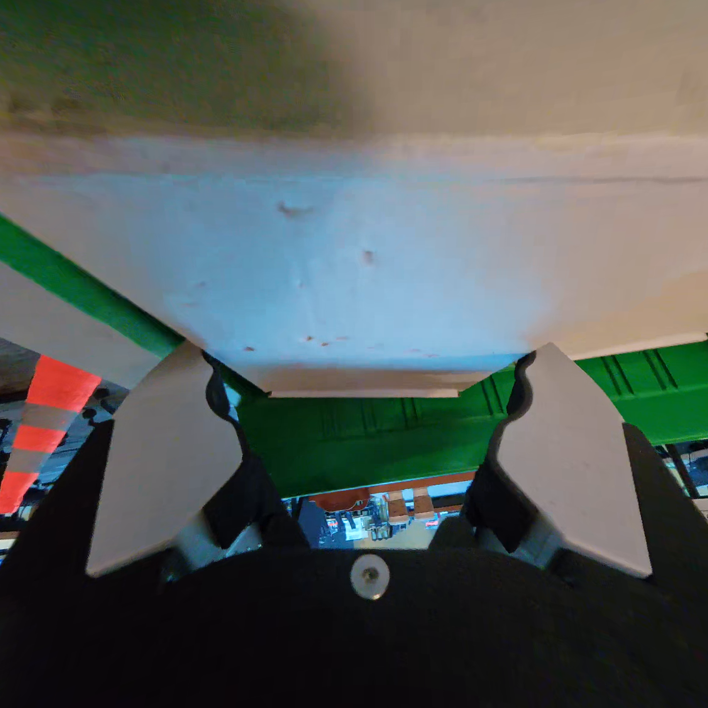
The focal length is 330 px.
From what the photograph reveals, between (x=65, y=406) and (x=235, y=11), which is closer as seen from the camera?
(x=235, y=11)

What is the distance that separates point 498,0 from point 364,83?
0.067 ft

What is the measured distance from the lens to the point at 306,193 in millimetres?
44

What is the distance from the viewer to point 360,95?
39mm

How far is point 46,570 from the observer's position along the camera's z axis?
0.057 metres

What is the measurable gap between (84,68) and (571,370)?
11.8 centimetres

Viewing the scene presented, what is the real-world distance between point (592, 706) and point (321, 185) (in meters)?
0.071

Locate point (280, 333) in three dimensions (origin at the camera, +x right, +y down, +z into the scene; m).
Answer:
(-0.021, -0.006, 0.097)

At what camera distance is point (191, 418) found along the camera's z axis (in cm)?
8.4

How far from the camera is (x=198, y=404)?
88mm

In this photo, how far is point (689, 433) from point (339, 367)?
18.5cm

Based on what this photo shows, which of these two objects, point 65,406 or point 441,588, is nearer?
point 441,588

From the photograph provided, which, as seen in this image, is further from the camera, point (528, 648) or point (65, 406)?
point (65, 406)

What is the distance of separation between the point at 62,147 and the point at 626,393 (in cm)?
23.0

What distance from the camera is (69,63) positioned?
4.0 centimetres

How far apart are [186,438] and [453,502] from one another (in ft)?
8.429

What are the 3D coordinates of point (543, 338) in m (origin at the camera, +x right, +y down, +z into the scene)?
(0.059, -0.005, 0.100)

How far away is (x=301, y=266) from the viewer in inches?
2.45

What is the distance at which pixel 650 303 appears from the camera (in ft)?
0.316

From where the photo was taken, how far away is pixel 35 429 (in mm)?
1037

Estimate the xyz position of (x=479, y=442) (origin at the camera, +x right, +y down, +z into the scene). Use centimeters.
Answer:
(6.8, 4.7, 17.8)
